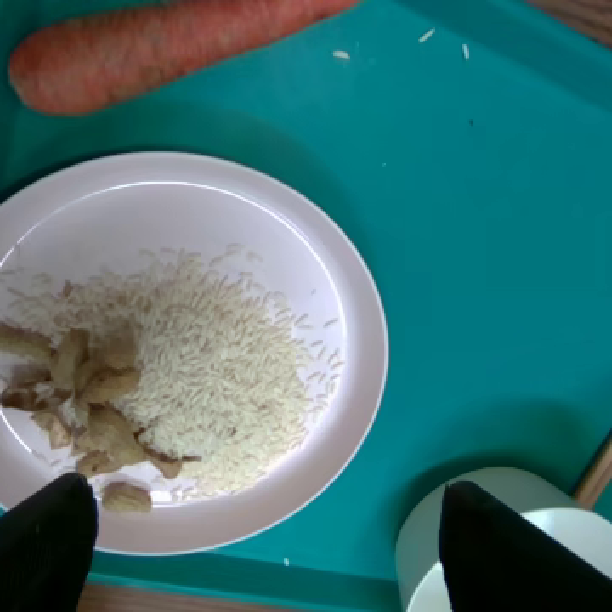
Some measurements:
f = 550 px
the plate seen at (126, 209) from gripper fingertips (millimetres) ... 149
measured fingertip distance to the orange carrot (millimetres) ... 145
